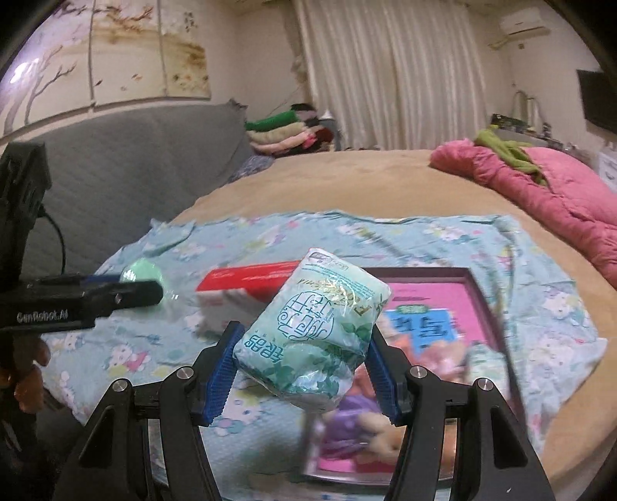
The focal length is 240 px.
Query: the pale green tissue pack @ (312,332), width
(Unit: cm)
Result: 5.0 centimeters, roughly.
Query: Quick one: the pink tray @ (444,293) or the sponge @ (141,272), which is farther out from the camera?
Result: The pink tray is further away.
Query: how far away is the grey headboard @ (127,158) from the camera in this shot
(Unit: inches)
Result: 27.1 inches, roughly.
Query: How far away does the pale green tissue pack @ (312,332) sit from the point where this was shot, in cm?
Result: Its depth is about 9.3 centimeters.
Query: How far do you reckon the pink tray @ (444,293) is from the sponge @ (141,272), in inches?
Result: It comes to 15.2 inches.
